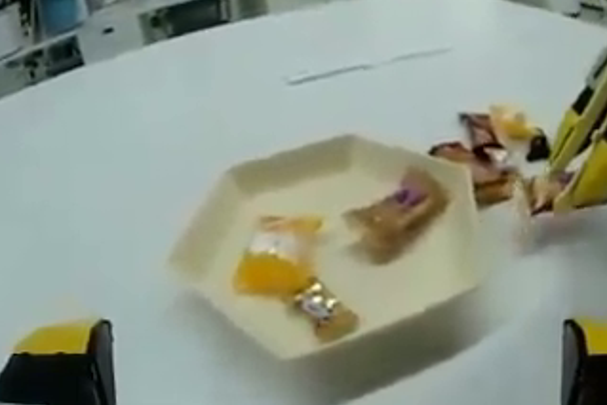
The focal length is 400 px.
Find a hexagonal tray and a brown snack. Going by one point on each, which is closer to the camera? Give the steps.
Hexagonal tray: at (326, 177), depth ≈ 35.6 cm
Brown snack: at (389, 225), depth ≈ 27.1 cm
Depths: 27.1 < 35.6
Closer: brown snack
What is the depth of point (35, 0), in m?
1.774
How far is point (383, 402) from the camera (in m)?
0.182
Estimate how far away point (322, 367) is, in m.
0.205
